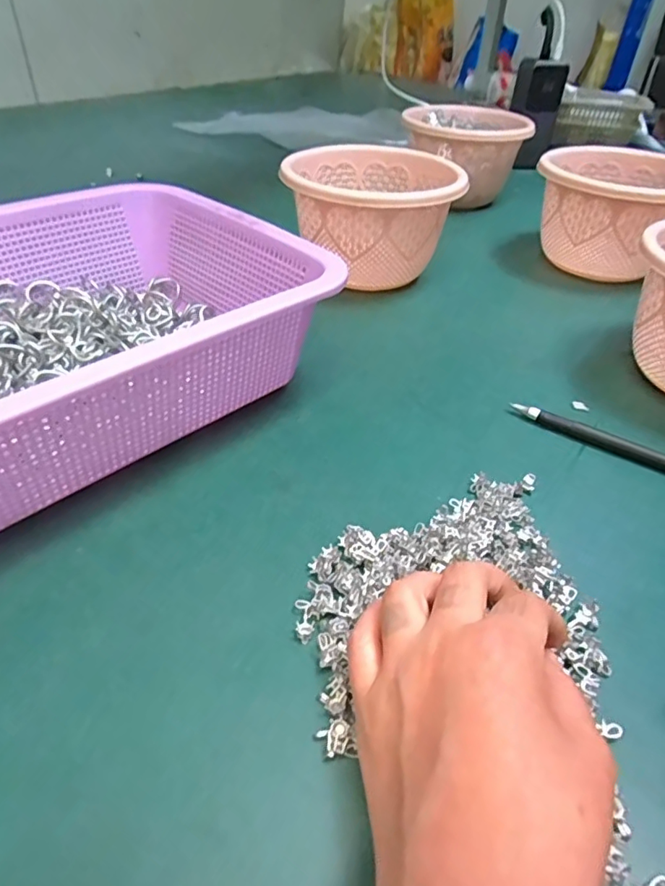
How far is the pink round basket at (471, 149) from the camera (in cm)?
61.4
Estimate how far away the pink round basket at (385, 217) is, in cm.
45.4
